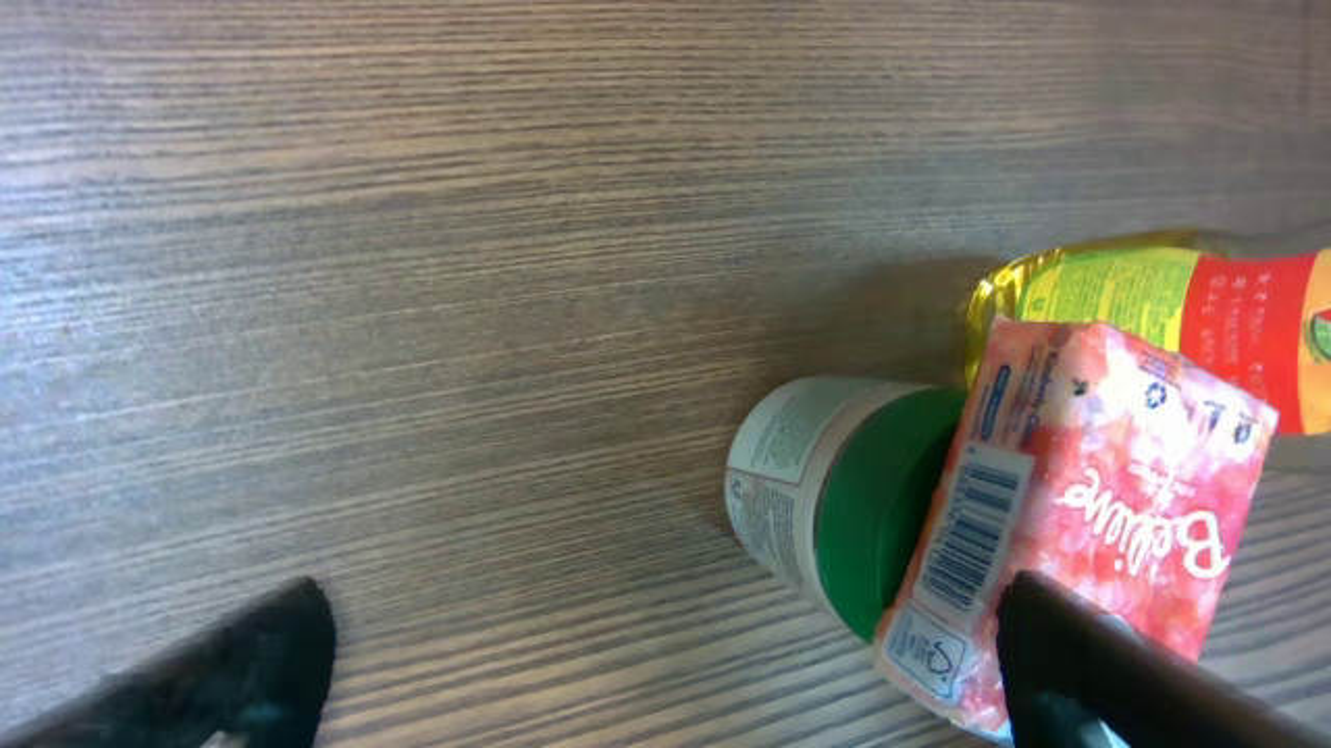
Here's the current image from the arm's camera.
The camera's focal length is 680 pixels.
In the frame, the green lid relative to the red packet is on the left.
In order to be centred horizontally, the barcode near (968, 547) would have to be shifted to the left.
